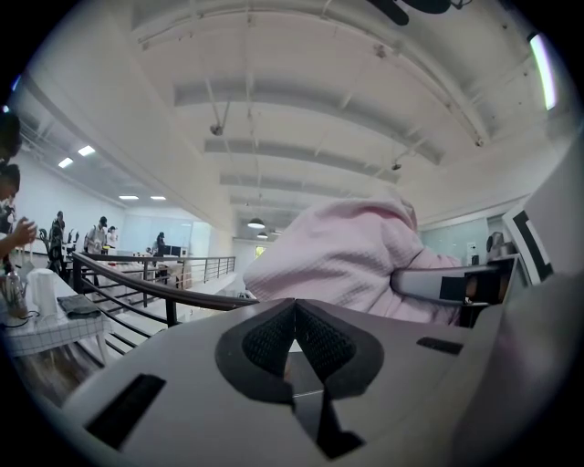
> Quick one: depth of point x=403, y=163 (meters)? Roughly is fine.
About 2.8 meters.
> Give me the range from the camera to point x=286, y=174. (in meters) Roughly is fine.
About 4.1 meters.
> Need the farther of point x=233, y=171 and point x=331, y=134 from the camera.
Point x=233, y=171.
